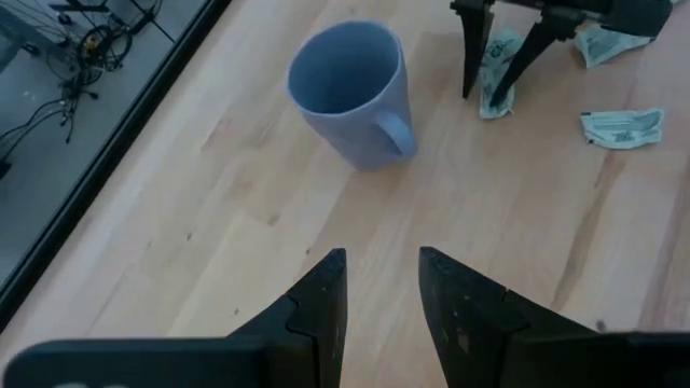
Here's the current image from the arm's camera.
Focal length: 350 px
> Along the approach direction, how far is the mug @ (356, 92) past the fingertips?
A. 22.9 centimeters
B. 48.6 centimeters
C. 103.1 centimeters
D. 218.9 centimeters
A.
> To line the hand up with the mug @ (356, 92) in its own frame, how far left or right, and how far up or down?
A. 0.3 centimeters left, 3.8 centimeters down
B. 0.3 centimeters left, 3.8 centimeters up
B.
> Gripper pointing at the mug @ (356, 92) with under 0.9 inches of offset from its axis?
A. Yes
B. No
B.
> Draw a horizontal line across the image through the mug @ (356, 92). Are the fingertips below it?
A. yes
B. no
A.
